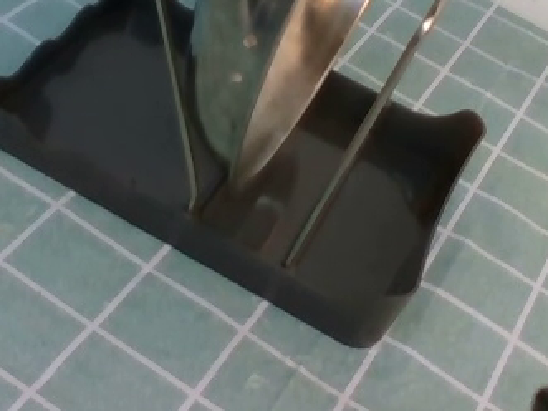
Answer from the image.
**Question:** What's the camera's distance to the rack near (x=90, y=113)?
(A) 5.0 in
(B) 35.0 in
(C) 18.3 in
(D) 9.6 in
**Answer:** C

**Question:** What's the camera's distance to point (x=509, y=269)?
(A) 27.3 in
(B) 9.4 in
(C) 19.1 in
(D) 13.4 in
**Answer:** C

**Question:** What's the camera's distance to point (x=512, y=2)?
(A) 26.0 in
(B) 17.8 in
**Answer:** A

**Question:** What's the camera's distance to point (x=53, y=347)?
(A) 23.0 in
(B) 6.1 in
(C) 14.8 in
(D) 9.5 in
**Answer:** C

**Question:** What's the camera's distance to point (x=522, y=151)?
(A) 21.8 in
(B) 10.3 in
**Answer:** A

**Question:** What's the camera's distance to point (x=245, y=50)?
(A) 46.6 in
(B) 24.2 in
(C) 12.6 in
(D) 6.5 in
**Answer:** C

